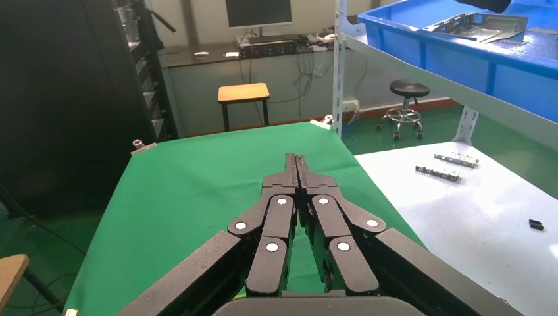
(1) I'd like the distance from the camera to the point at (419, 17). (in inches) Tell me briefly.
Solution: The point at (419, 17) sits about 24.0 inches away.
